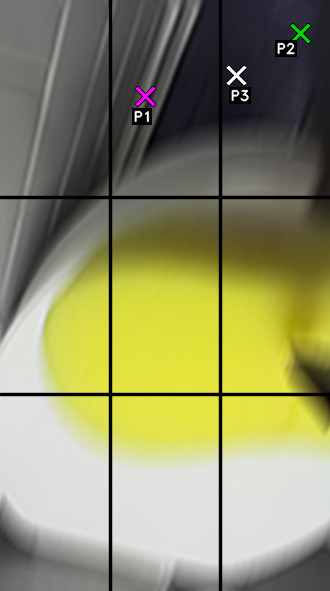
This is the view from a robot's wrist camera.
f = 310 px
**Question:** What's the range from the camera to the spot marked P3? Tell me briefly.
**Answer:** About 0.491 metres.

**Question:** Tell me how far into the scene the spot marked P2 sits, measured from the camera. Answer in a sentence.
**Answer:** Its depth is about 0.458 metres.

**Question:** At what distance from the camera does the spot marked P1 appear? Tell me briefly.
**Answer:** Depth: 0.425 metres.

